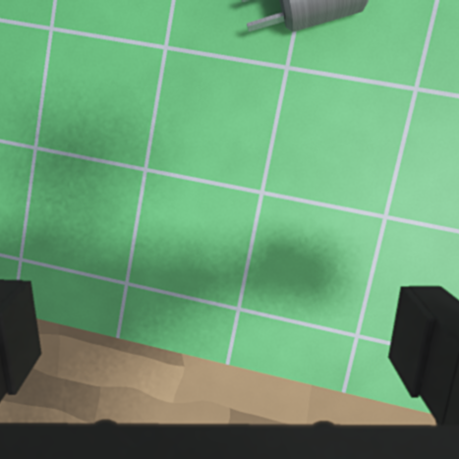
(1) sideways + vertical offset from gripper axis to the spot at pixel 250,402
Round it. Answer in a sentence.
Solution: Depth aside, aligning with the spot at pixel 250,402 needs a move of 1 centimeter right and 9 centimeters down.
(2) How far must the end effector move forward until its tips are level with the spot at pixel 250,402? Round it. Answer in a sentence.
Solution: Projected onto the approach axis, the distance from the fingertips to the spot at pixel 250,402 comes to 7 centimeters.
